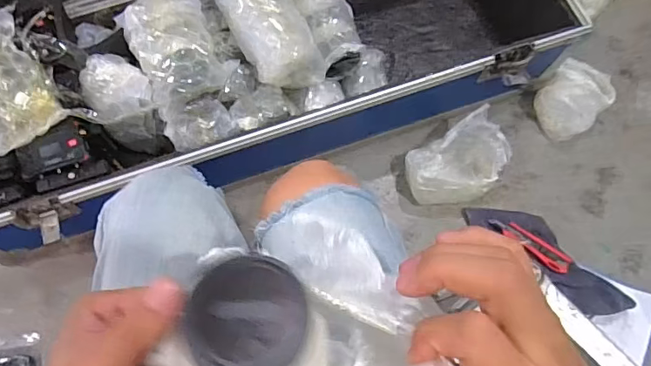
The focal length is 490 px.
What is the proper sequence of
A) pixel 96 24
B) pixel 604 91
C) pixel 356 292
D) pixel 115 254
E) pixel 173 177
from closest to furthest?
pixel 356 292 < pixel 115 254 < pixel 173 177 < pixel 96 24 < pixel 604 91

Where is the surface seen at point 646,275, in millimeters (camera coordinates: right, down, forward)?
(593, 176, 994)

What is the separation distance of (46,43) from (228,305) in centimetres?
74.1

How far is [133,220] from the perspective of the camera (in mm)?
399

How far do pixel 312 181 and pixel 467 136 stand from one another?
2.033ft

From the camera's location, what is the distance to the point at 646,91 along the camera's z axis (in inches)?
46.41

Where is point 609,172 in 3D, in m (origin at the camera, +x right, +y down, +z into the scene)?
(0.567, -0.019, 1.073)

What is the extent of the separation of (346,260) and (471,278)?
0.061m

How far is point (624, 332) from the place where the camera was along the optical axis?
93.5 centimetres

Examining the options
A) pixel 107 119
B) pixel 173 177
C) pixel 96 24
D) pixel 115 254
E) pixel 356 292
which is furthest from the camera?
pixel 96 24

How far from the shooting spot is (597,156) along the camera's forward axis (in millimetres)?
1082

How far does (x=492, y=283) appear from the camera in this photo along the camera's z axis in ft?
0.752

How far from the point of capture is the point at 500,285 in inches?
8.99

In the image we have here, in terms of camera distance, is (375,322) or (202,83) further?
(202,83)

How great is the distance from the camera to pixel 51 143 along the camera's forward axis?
709 mm

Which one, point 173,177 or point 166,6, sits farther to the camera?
point 166,6

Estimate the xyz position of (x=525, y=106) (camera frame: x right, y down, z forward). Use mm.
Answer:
(414, -160, 1102)

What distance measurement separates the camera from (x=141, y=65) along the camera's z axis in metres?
0.777

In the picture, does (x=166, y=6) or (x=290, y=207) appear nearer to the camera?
(x=290, y=207)

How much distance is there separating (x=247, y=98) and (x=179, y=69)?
127mm

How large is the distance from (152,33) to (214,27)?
142 mm

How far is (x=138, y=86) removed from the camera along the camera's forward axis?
2.490ft

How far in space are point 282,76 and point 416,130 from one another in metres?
0.341
